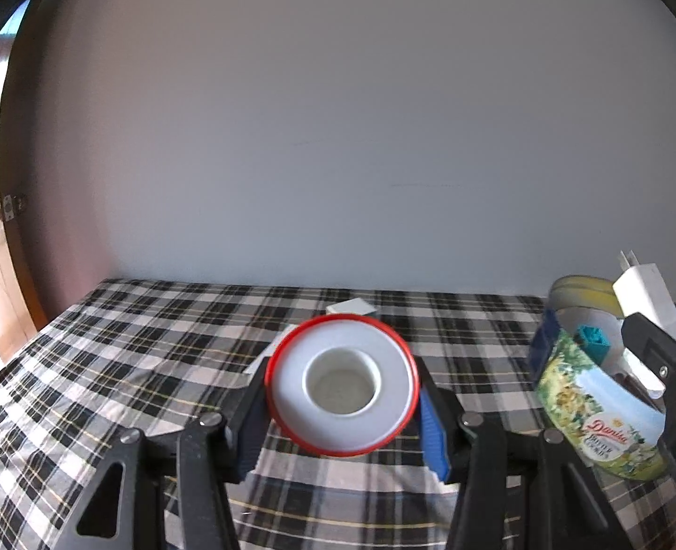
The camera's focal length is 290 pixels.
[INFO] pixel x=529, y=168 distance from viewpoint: 0.29 meters.
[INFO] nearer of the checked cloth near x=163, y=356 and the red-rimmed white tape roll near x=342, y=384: The red-rimmed white tape roll.
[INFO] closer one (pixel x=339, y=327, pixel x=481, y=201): Pixel x=339, y=327.
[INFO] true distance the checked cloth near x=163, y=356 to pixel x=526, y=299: 0.46 meters.
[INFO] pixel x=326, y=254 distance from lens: 0.37 meters.
